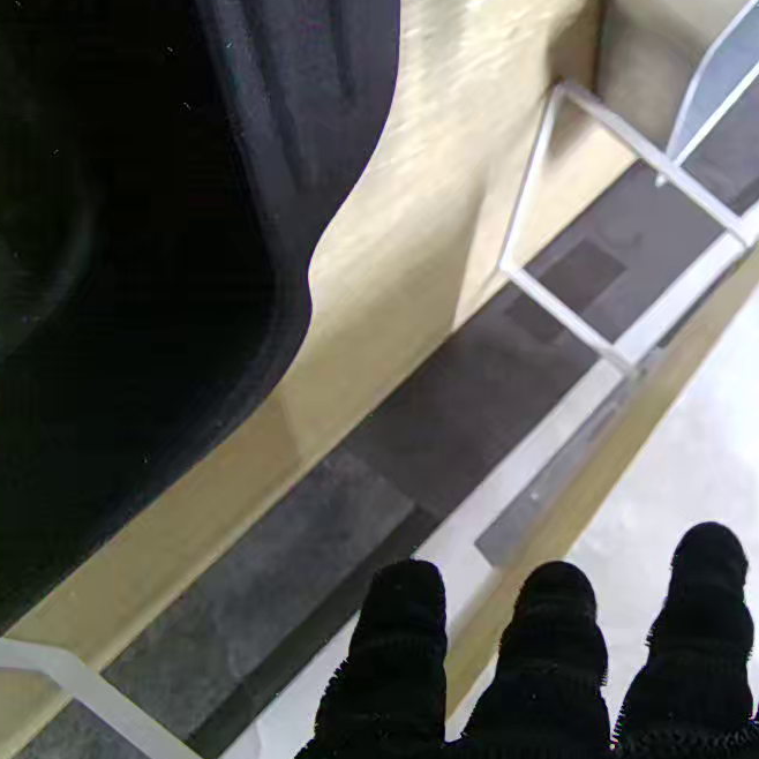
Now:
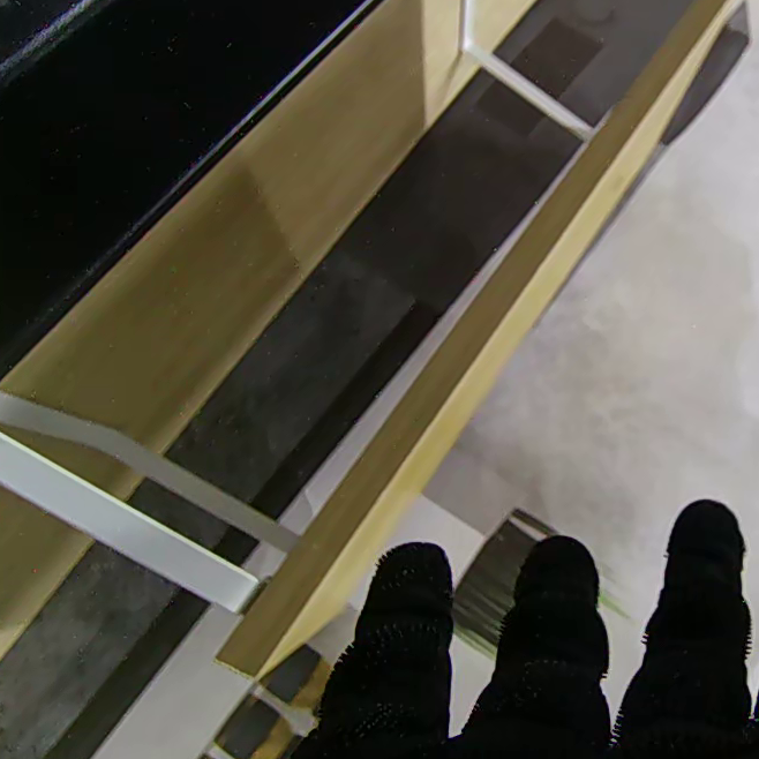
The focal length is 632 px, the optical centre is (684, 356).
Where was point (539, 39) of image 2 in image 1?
[568, 257]
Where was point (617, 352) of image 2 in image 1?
[614, 574]
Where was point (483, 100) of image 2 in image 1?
[510, 309]
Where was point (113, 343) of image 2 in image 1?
[95, 564]
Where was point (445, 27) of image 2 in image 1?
[490, 251]
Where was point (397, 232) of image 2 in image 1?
[406, 432]
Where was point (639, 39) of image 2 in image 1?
[661, 263]
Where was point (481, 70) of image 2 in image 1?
[510, 283]
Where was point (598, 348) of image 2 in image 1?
[595, 569]
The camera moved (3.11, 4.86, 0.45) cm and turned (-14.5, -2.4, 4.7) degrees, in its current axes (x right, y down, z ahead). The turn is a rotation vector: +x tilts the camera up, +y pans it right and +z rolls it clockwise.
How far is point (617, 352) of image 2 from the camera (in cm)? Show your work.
In image 1: (614, 574)
Lens distortion: small
Corrected for the turn = (614, 574) rotated by (14.5, 2.4, -4.7) degrees = (654, 409)
Disparity in y = 409 - 352 = 57 px
Pixels from centre = 409 - 356 = 53 px
Depth = (focal length · move down - pixels from centre · move ahead) / disparity = (632 · 4.86 - 53 · 0.45) / 57 = (3071.52 - 23.85) / 57 = 3047.67 / 57 = 53.5 cm
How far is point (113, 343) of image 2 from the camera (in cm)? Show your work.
In image 1: (95, 564)
Lens distortion: too large to triangulate
Depth by eye ≈ 31.4 cm
